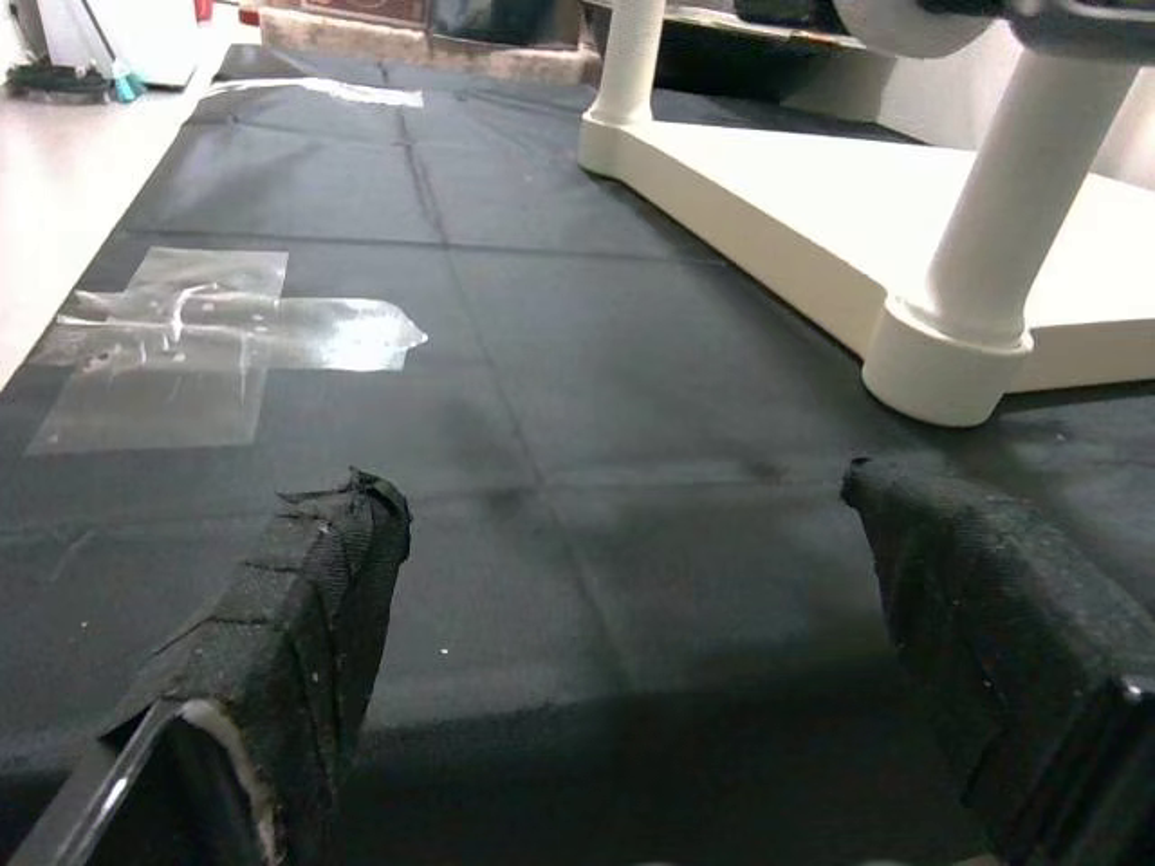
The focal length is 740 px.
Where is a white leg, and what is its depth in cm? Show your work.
Position in the image: (619, 107)
Edges: (601, 79), (650, 92)
Size in the image = √((650 − 601)² + (92 − 79)²) = 51 px
True size ≈ 3.7 cm
Depth = focal length × true size / size in the image = 740 × 3.7 / 51 = 53.7 cm
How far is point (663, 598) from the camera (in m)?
0.191
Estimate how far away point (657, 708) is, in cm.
16.8
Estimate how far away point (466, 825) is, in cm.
15.8
